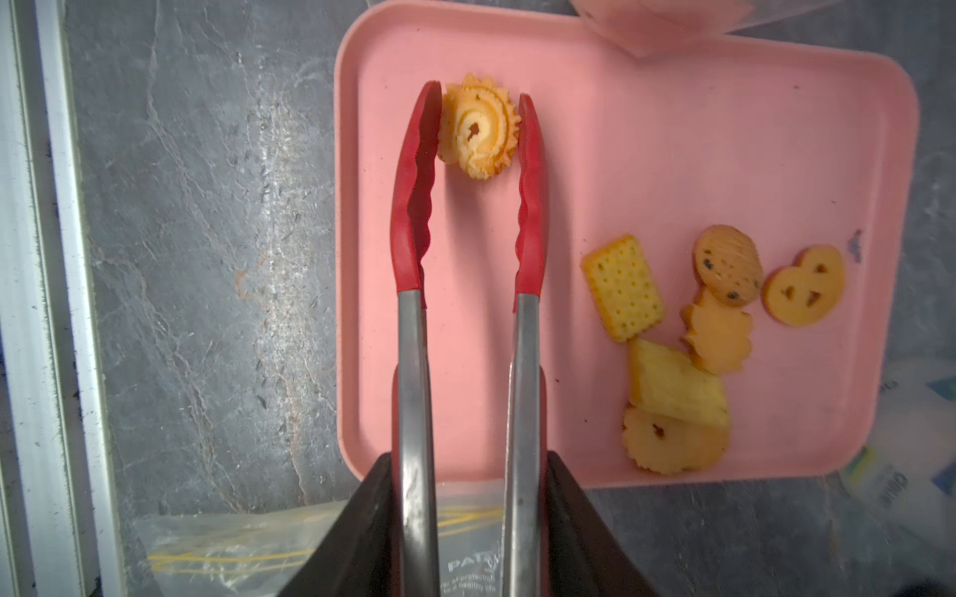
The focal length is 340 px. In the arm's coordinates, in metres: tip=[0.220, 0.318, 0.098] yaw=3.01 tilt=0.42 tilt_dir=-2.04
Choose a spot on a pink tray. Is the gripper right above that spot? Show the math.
Pink tray: at (755, 135)
Spot straight below the gripper: (449, 379)
Gap right in the picture ≈ 0.168 m
Gap up in the picture ≈ 0.124 m
Picture right, in the arm's axes = (cos(yaw), sin(yaw)) = (cos(3.01), sin(3.01)) = (-0.991, 0.131)
Picture up, in the arm's axes = (-sin(yaw), cos(yaw)) = (-0.131, -0.991)
Move = gap right × picture right + gap up × picture up = 0.168 × (-0.991, 0.131) + 0.124 × (-0.131, -0.991) = (-0.183, -0.101) m
New position = tip + move = (0.220, 0.318) + (-0.183, -0.101) = (0.037, 0.217) m
Distance to move = √((-0.183)² + (-0.101)²) = 0.209 m
Lined up (within 0.02 m)? 0.209 ≥ 0.02, so no
